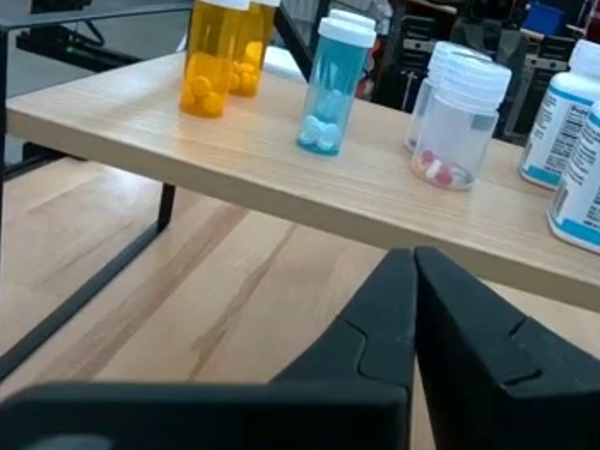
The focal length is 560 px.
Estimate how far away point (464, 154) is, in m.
0.25
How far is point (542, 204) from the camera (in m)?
0.29
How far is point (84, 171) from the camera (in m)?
0.50
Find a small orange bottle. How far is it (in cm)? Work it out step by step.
Pixel: (223, 2)
Opposite edges: (189, 45), (235, 57)
Size in the image = sqrt((235 - 189)**2 + (57 - 45)**2) = 48 px
Actual size ~ 2.2 cm
Depth = focal length * actual size / size in the image = 560 * 2.2 / 48 = 25.7 cm
